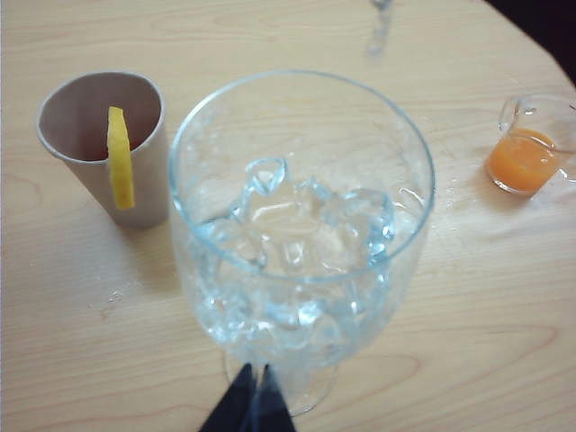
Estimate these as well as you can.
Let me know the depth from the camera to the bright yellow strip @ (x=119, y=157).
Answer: Somewhere near 20.0 centimeters.
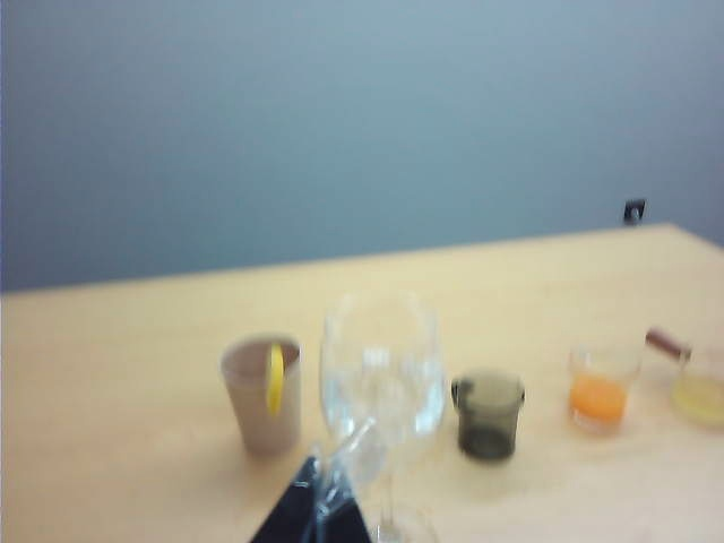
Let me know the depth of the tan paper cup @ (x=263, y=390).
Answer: Somewhere near 41.8 centimeters.
